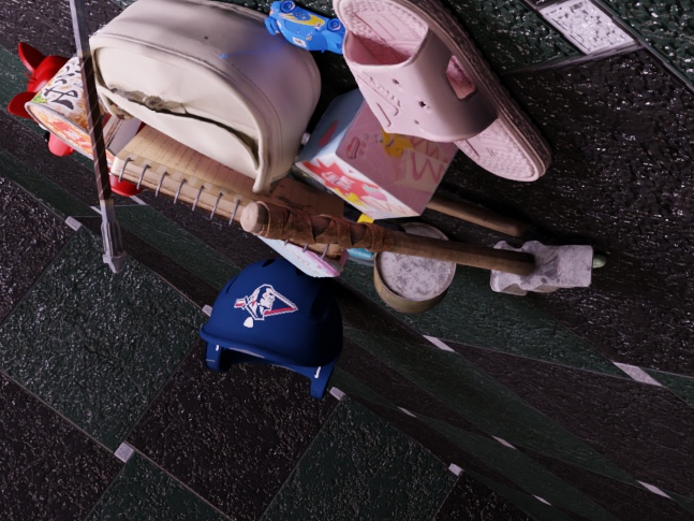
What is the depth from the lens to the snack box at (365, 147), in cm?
85.1
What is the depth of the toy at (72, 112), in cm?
121.4
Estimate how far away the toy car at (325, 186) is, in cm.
108.0
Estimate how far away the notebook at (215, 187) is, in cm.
95.4
